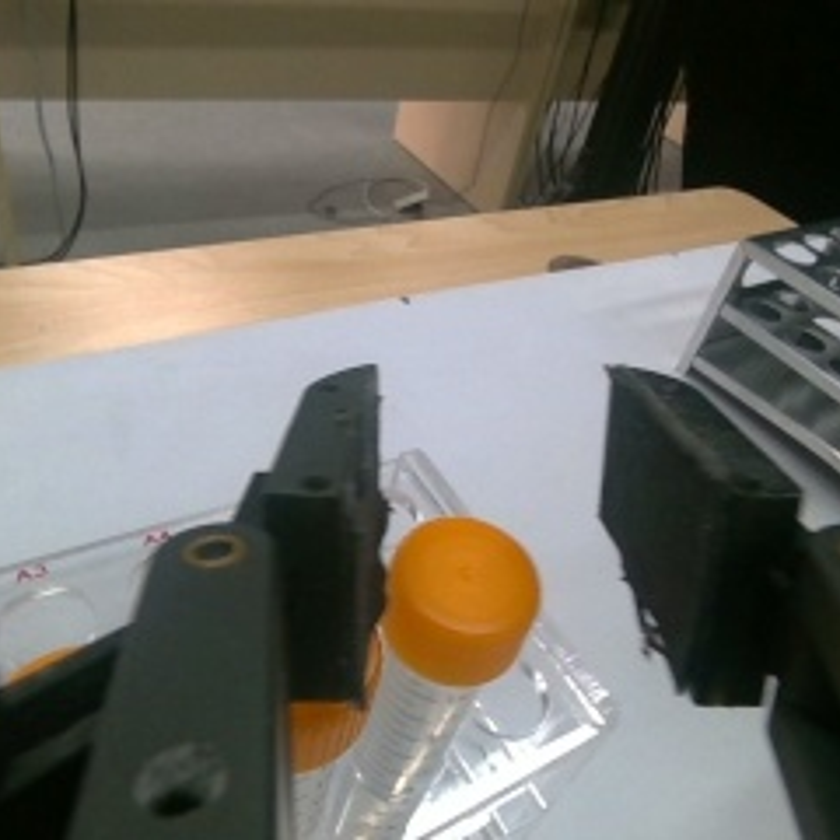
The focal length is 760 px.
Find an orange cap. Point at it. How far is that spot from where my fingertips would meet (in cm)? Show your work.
Where the fingertips would meet: pixel (483, 433), depth ≈ 11.2 cm
Orange cap: pixel (460, 593), depth ≈ 9.9 cm
Forward = object depth - fingertip depth = 9.9 - 11.2 = -1.3 cm
Right of the fingertips ≈ -0.4 cm
Down from the fingertips ≈ 2.1 cm
Distance = √(forward² + right² + down²) = √((-1.3)² + (-0.4)² + 2.1²) = 2.5 cm
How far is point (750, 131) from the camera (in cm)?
131.9
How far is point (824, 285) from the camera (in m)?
0.308
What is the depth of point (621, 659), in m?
0.242
